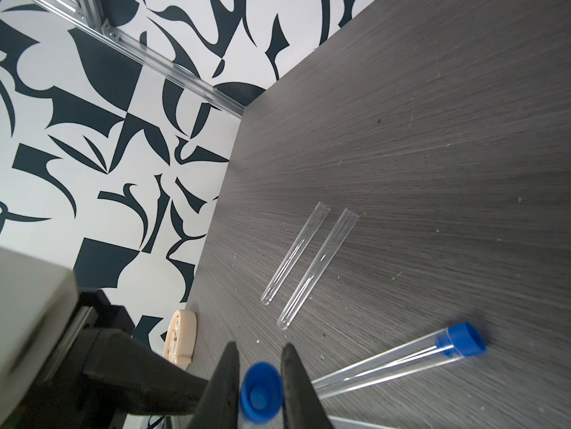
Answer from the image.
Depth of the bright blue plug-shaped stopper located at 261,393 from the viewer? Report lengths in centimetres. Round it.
8 cm

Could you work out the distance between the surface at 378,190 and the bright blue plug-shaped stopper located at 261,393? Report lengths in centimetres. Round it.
20 cm

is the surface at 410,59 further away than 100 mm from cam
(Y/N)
Y

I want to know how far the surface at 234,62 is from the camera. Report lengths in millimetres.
566 mm

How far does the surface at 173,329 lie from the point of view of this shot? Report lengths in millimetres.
554 mm

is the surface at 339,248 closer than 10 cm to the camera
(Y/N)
N

